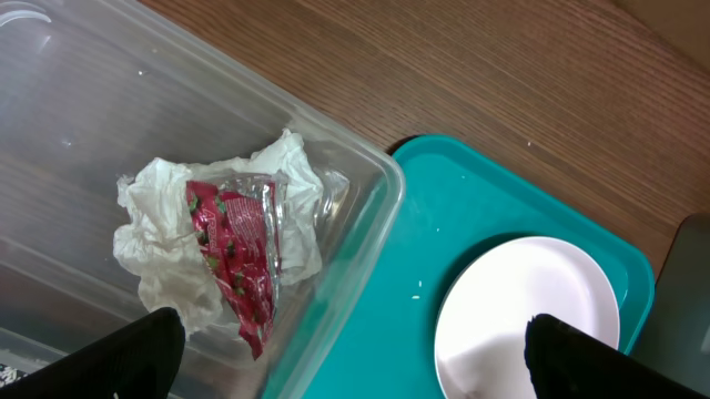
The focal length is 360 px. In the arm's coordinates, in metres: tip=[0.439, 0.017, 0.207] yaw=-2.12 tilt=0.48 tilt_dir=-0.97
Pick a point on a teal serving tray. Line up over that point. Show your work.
Teal serving tray: pixel (472, 206)
Spot straight below the gripper: (306, 240)
Offset right in the image ~ 0.152 m
Offset up in the image ~ 0.024 m
Image right, in the arm's axes = (cos(yaw), sin(yaw)) = (cos(-2.12), sin(-2.12)) = (-0.522, -0.853)
Image up, in the arm's axes = (-sin(yaw), cos(yaw)) = (0.853, -0.522)
Move = offset right * image right + offset up * image up = 0.152 * (-0.522, -0.853) + 0.024 * (0.853, -0.522) = (-0.059, -0.142) m
Target = tip + move = (0.439, 0.017) + (-0.059, -0.142) = (0.380, -0.125) m
Length of the move = sqrt((-0.059)**2 + (-0.142)**2) = 0.154 m
Lined up before the move (within 0.02 m)? 0.154 >= 0.02, so no
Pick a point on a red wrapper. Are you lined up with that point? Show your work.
Red wrapper: pixel (235, 206)
Spot straight below the gripper: (306, 240)
Offset right in the image ~ -0.048 m
Offset up in the image ~ 0.026 m
Image right, in the arm's axes = (cos(yaw), sin(yaw)) = (cos(-2.12), sin(-2.12)) = (-0.522, -0.853)
Image up, in the arm's axes = (-sin(yaw), cos(yaw)) = (0.853, -0.522)
Move = offset right * image right + offset up * image up = -0.048 * (-0.522, -0.853) + 0.026 * (0.853, -0.522) = (0.047, 0.027) m
Target = tip + move = (0.439, 0.017) + (0.047, 0.027) = (0.486, 0.044) m
Length of the move = sqrt(0.047**2 + 0.027**2) = 0.054 m
Lined up (within 0.02 m)? 0.054 >= 0.02, so no
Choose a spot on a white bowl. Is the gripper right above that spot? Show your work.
White bowl: pixel (536, 276)
Spot straight below the gripper: (306, 240)
Offset right in the image ~ 0.217 m
Offset up in the image ~ -0.042 m
Image right, in the arm's axes = (cos(yaw), sin(yaw)) = (cos(-2.12), sin(-2.12)) = (-0.522, -0.853)
Image up, in the arm's axes = (-sin(yaw), cos(yaw)) = (0.853, -0.522)
Move = offset right * image right + offset up * image up = 0.217 * (-0.522, -0.853) + (-0.042) * (0.853, -0.522) = (-0.149, -0.163) m
Target = tip + move = (0.439, 0.017) + (-0.149, -0.163) = (0.290, -0.146) m
Length of the move = sqrt((-0.149)**2 + (-0.163)**2) = 0.221 m
Lined up (within 0.02 m)? 0.221 >= 0.02, so no
